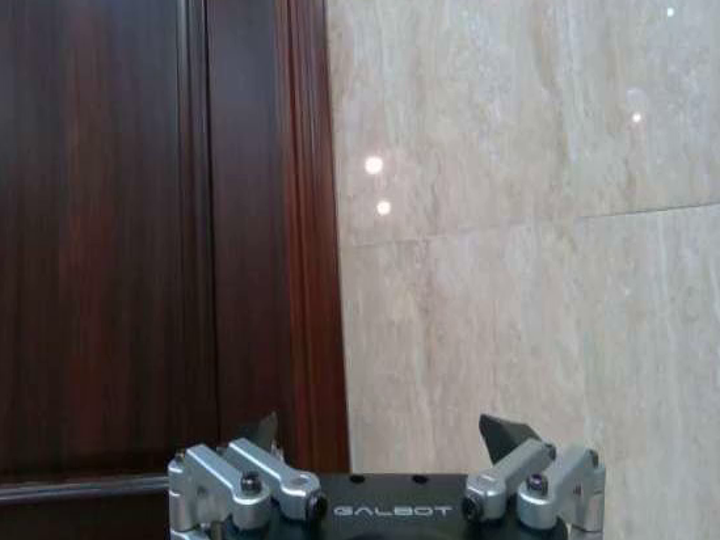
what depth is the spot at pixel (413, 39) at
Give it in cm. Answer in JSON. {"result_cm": 47.2}
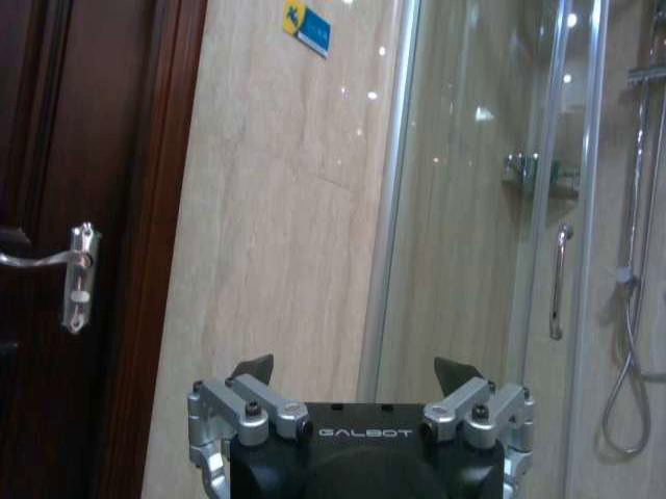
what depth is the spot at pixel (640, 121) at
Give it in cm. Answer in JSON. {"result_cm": 116.7}
